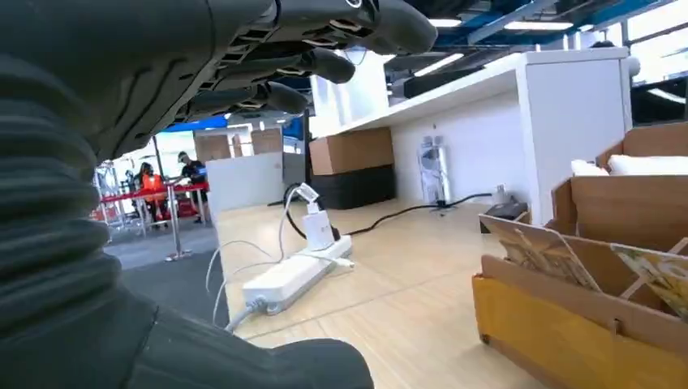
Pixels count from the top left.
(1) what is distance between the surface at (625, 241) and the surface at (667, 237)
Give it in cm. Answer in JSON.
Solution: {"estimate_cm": 2.4}
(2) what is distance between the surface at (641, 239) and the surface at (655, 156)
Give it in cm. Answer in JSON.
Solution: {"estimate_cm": 8.3}
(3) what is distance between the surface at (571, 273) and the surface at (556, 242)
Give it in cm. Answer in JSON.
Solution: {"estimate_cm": 2.2}
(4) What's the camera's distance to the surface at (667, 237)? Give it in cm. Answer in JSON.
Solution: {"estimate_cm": 23.4}
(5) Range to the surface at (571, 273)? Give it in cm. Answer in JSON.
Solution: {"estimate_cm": 18.2}
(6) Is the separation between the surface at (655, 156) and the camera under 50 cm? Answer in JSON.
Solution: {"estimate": true}
